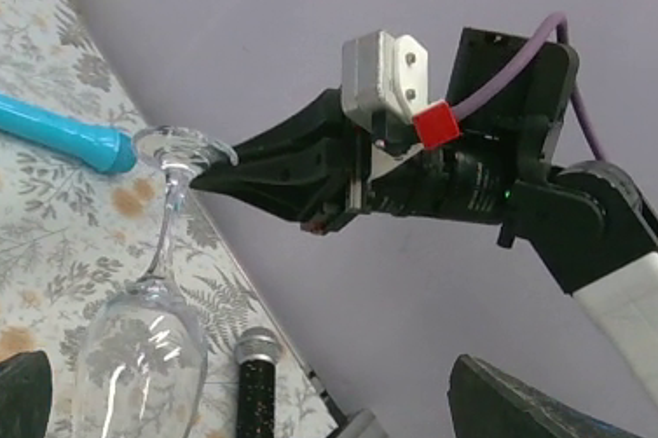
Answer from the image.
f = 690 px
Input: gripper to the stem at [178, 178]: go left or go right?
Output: I'd say left.
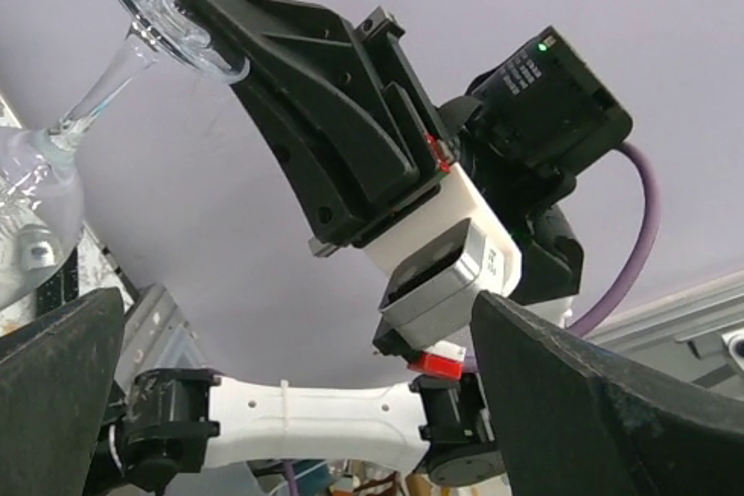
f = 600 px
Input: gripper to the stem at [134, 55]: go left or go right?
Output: I'd say left.
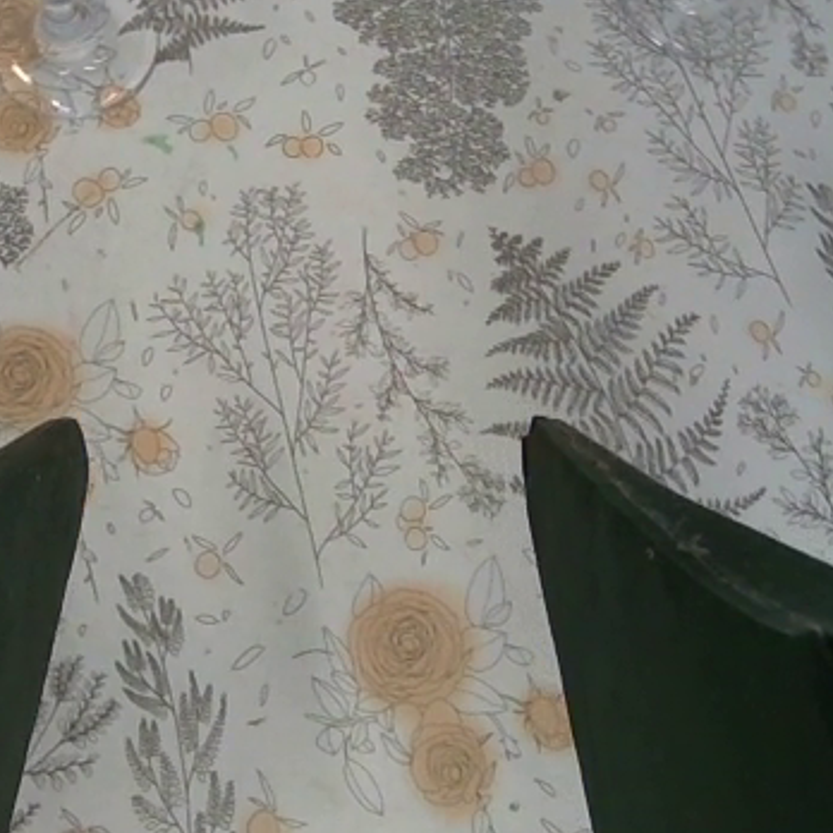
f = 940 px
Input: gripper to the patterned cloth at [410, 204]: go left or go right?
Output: I'd say right.
